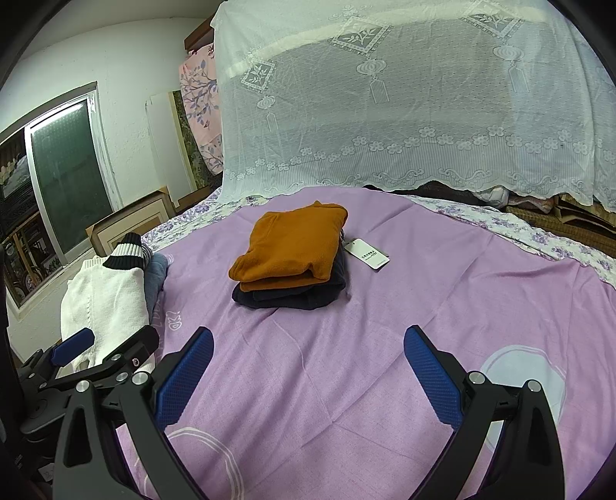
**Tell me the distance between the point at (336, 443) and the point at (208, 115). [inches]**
Around 64.8 inches

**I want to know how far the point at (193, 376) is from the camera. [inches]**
Around 3.4 inches

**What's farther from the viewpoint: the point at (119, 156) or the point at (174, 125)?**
The point at (174, 125)

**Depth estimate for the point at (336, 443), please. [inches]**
Around 7.6 inches

